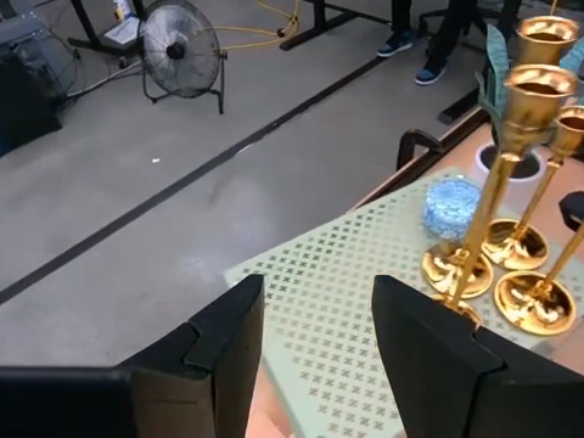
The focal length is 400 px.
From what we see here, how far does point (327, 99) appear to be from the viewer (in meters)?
2.440

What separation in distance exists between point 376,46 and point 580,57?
8.436 feet

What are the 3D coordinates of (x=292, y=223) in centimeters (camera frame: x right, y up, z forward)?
(0.1, -2.0, 179.8)

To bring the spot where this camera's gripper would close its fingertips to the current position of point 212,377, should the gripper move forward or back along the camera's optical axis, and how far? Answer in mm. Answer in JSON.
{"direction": "back", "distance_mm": 52}

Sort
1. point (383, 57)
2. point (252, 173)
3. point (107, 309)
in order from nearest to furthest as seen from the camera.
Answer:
1. point (107, 309)
2. point (252, 173)
3. point (383, 57)

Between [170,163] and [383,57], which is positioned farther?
[383,57]

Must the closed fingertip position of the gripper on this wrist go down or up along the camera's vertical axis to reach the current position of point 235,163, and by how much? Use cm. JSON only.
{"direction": "up", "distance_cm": 31.5}

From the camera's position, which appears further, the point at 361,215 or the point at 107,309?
the point at 107,309

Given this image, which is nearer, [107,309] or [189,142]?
[107,309]

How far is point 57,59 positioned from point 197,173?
153.1cm

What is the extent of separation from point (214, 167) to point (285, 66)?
3.588 feet

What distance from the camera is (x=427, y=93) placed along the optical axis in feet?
7.886

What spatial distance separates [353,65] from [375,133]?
771mm

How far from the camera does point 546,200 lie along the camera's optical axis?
64.5 centimetres

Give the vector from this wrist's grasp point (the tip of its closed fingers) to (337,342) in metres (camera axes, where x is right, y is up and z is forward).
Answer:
(0.033, -0.089, 0.240)

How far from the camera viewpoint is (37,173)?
216.8 centimetres

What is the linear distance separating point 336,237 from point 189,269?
1338 mm

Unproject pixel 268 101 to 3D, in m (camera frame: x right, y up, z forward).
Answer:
(-0.150, 0.735, 2.470)

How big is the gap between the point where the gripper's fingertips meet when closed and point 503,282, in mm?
346

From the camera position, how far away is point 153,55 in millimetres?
2278

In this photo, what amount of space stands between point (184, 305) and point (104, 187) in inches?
35.55

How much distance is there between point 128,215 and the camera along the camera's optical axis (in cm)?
189.5

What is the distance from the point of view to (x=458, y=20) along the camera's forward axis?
91.83 inches

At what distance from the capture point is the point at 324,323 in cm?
36.5

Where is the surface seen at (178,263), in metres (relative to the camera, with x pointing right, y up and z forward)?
(-0.494, -0.193, 1.691)

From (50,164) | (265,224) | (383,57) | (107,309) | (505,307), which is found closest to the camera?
(505,307)

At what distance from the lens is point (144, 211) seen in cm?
191.4
